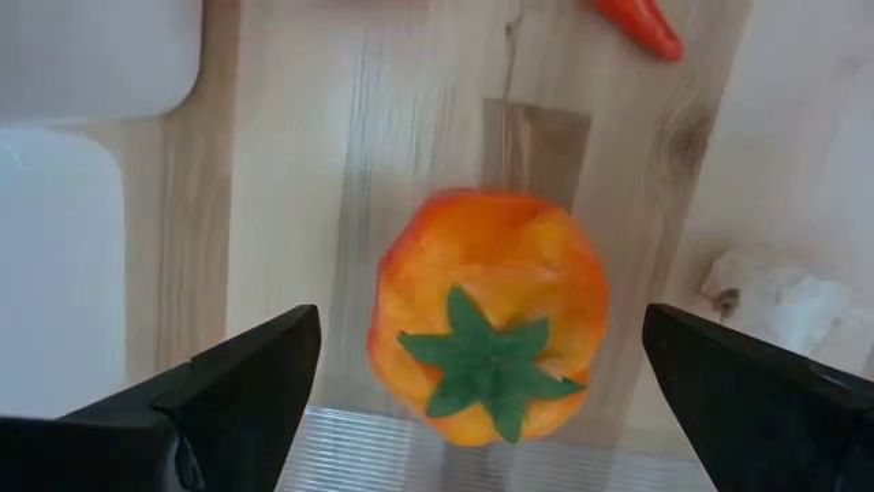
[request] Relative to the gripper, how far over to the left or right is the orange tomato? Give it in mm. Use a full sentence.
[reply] The left-right offset of the orange tomato with respect to the end effector is 4 mm to the right.
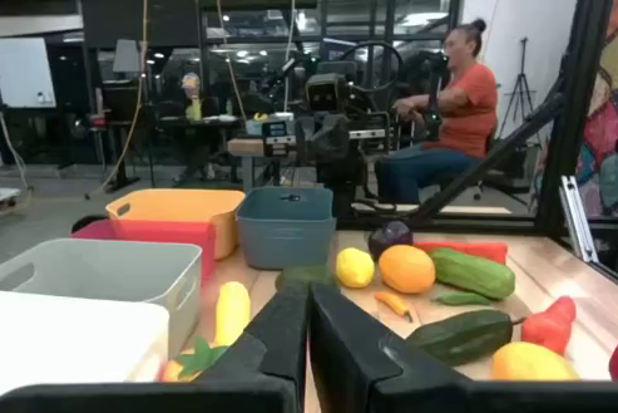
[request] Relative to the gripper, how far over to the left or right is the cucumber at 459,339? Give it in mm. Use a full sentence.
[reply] The left-right offset of the cucumber at 459,339 with respect to the end effector is 168 mm to the right.
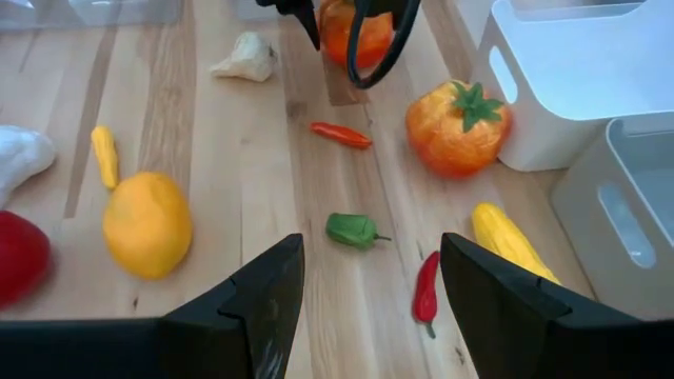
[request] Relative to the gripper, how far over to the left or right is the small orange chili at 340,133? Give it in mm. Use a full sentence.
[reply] The left-right offset of the small orange chili at 340,133 with respect to the end effector is 12 mm to the left.
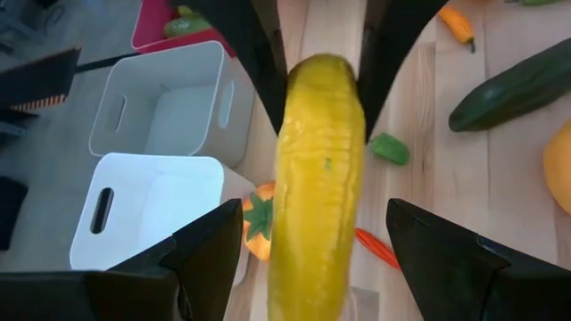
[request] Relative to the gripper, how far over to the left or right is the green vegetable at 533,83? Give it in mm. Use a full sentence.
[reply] The left-right offset of the green vegetable at 533,83 with respect to the end effector is 191 mm to the right.
